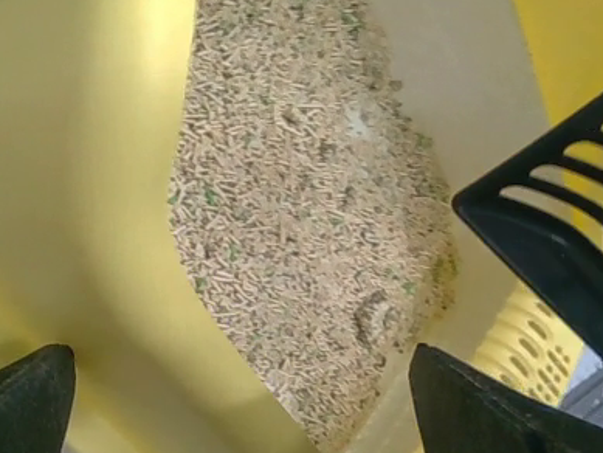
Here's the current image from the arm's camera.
depth to the spot at (391, 79) (m): 0.360
the spot at (265, 34) range from camera (m): 0.289
viewer distance to the spot at (501, 90) (m): 0.335
more distant: the spot at (219, 348) or the spot at (408, 421): spot at (408, 421)
distance from camera to the spot at (578, 425) (m): 0.095
the spot at (346, 202) distance from viewpoint (m): 0.346
